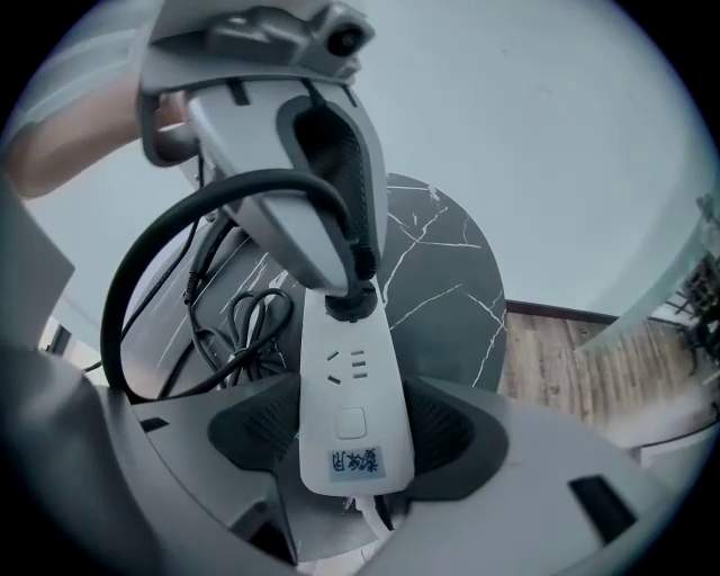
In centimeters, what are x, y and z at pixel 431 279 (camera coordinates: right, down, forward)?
(6.3, -1.0, 14.0)

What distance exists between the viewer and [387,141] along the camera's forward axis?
0.380 m

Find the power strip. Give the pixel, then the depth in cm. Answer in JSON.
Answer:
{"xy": [350, 381], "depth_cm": 8.4}

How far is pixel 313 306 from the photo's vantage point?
0.125 metres

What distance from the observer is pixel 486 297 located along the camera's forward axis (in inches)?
4.61

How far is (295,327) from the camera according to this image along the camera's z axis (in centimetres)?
14.0

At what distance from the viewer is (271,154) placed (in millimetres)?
41

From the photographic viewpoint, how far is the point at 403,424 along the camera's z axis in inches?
2.66

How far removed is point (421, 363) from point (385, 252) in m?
0.115

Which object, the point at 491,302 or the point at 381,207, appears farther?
the point at 491,302

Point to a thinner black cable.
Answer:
(243,320)

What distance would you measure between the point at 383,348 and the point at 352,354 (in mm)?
18

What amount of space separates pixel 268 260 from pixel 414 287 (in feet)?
0.591

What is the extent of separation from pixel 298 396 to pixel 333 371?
0.92 inches

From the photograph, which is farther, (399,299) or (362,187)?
(399,299)

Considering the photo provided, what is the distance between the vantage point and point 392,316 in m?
0.126

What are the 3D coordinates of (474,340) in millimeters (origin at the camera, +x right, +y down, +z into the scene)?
(78, 33, 100)

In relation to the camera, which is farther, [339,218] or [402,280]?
[402,280]

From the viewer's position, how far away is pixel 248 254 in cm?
21.8
